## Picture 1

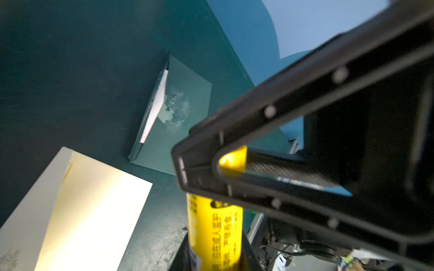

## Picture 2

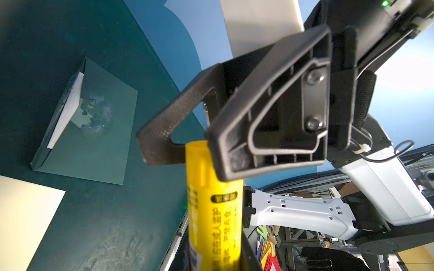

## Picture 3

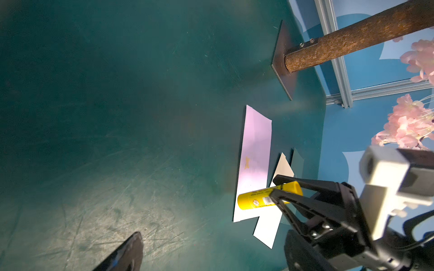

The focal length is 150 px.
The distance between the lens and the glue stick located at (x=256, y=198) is 23.0 centimetres.
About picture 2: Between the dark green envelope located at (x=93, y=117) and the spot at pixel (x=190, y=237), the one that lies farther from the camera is the dark green envelope located at (x=93, y=117).
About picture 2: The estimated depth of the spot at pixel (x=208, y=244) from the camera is 6.7 centimetres.
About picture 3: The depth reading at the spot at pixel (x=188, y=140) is 21.8 centimetres.
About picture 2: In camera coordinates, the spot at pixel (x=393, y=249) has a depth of 27.2 centimetres.
